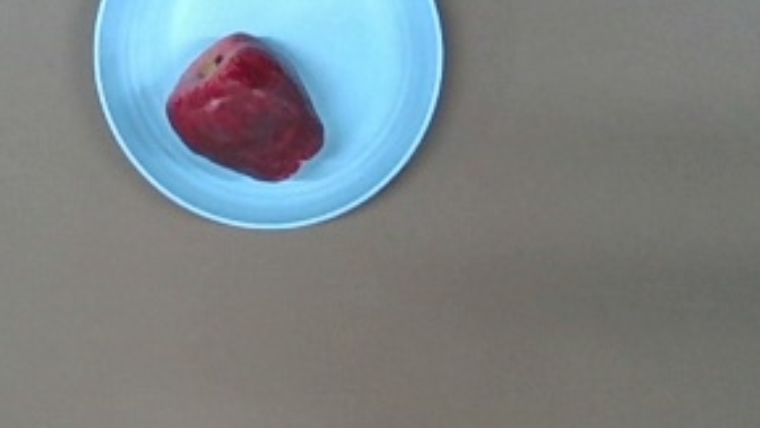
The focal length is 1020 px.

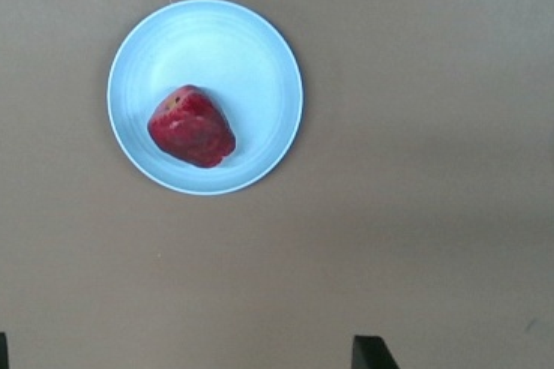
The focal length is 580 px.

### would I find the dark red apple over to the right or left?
Left.

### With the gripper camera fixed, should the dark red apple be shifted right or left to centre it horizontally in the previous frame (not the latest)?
Right.

